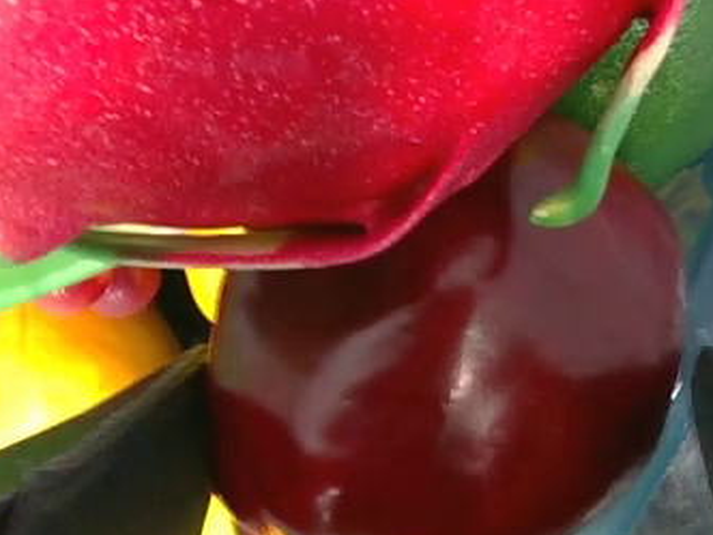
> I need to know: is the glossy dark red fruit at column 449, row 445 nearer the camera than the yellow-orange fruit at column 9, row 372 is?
Yes
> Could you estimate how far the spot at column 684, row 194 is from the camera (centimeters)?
I'd say 15.4 centimeters.
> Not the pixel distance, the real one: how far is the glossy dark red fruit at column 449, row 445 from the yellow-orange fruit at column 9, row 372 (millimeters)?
Just about 119 millimeters.
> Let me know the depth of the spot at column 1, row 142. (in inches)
About 3.2 inches.
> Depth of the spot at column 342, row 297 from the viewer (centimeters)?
The spot at column 342, row 297 sits about 11.3 centimeters away.
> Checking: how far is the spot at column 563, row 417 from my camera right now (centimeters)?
Roughly 11.4 centimeters from the viewpoint.
